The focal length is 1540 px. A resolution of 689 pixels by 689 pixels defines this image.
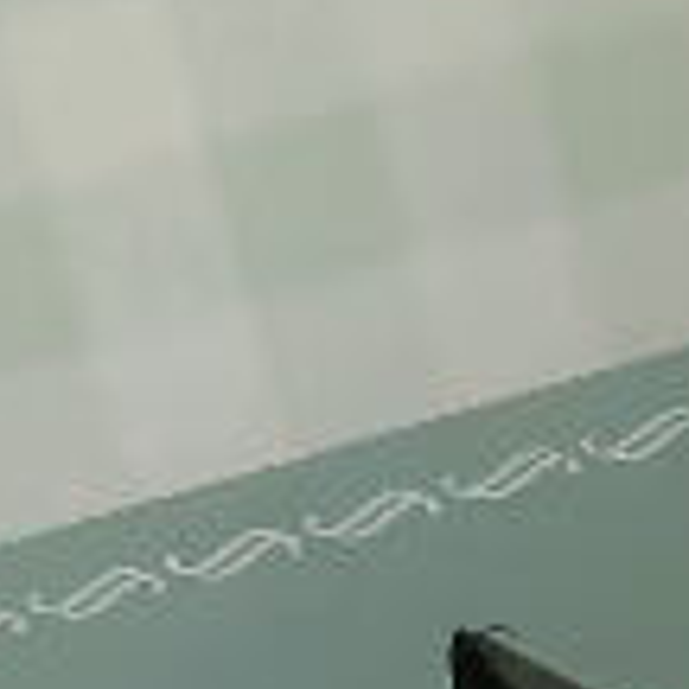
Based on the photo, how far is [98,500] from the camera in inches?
14.22

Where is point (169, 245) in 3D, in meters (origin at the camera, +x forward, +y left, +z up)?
(0.359, 0.041, 0.023)

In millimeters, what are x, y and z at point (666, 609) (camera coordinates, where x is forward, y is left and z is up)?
(381, -78, -65)

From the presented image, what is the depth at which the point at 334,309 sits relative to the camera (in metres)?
0.365

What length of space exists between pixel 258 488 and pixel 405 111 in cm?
9.5

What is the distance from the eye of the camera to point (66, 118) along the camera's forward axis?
1.159 feet

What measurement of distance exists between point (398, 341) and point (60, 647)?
10.9 cm

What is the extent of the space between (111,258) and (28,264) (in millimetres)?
19

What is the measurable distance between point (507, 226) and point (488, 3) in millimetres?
51

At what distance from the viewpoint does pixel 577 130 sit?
36.9 cm

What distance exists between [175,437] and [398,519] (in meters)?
0.057

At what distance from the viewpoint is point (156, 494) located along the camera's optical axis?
36.3cm

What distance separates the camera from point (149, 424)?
14.23 inches

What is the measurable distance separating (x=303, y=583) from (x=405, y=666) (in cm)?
3.3

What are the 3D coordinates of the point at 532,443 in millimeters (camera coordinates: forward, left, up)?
(374, -45, -24)

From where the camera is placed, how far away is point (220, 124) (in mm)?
358

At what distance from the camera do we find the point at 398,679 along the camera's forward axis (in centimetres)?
37.4

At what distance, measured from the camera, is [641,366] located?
1.234 feet
